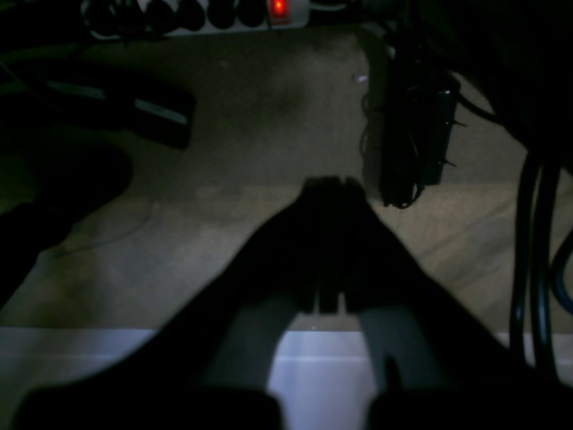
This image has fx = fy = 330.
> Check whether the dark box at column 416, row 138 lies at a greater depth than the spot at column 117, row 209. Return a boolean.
False
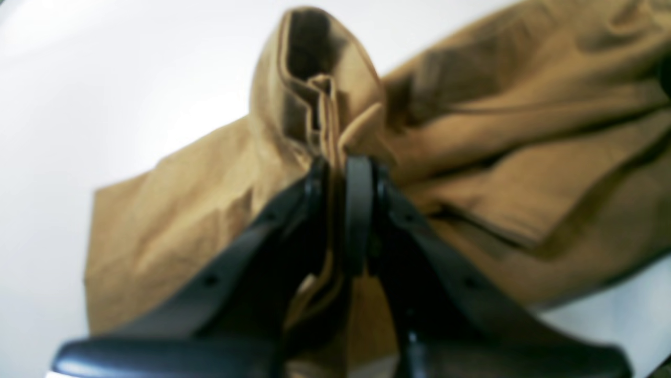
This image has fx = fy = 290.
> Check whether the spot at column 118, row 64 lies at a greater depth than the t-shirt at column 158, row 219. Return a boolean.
True
